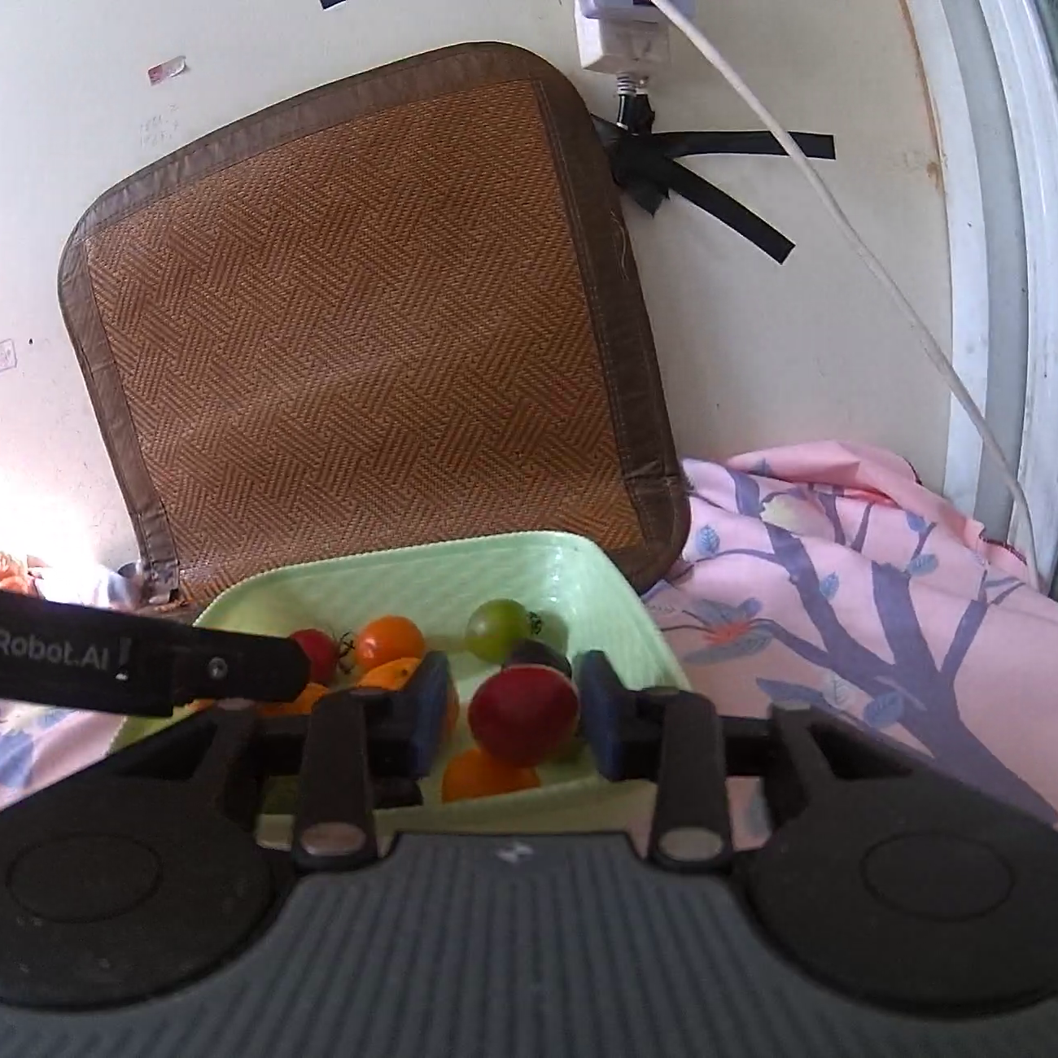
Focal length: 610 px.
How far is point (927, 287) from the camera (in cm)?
34.7
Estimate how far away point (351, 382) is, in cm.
35.1
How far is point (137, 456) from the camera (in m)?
0.376
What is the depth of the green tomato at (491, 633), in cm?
26.5
